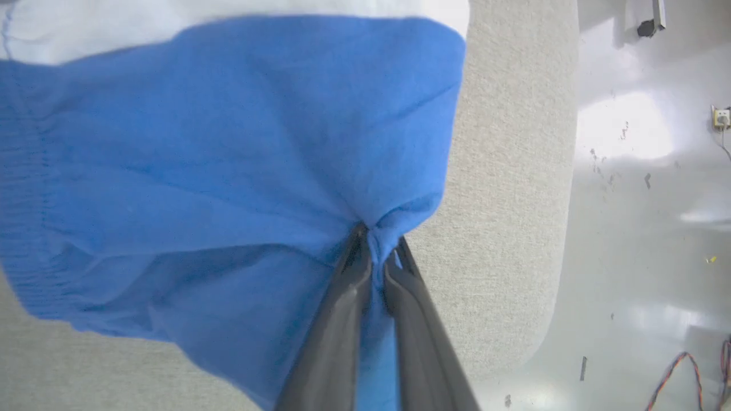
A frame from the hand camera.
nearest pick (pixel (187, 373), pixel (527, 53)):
pixel (187, 373)
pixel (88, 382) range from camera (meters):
0.126
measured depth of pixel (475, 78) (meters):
0.207
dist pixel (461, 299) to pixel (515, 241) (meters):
0.065
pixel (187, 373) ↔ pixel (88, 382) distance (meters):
0.043
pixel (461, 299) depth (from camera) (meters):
0.211
